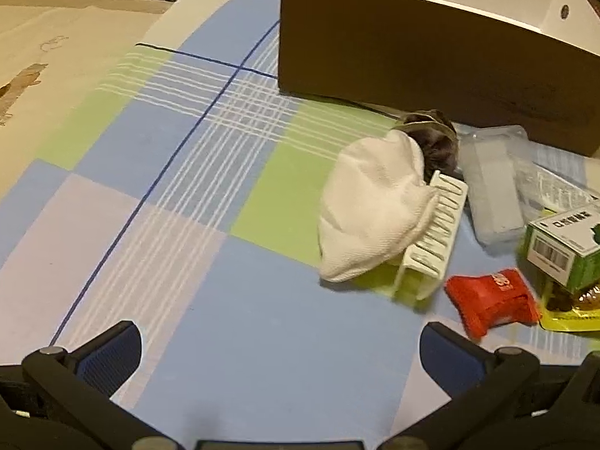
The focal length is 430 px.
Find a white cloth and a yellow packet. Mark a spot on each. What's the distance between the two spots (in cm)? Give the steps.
White cloth: pixel (376, 200), depth ≈ 25.8 cm
Yellow packet: pixel (593, 309), depth ≈ 25.7 cm
Difference in the image plane ≈ 19.6 cm
Depth difference = 25.8 - 25.7 = 0.1 cm
Total distance = sqrt(difference in the image plane^2 + depth difference^2) = sqrt(19.6^2 + 0.1^2) = 19.6 cm
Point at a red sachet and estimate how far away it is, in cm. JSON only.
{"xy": [488, 302], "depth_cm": 25.5}
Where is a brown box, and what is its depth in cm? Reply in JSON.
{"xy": [402, 11], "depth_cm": 28.5}
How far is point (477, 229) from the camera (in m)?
0.31
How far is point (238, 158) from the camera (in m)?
0.34
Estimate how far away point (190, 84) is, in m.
0.38
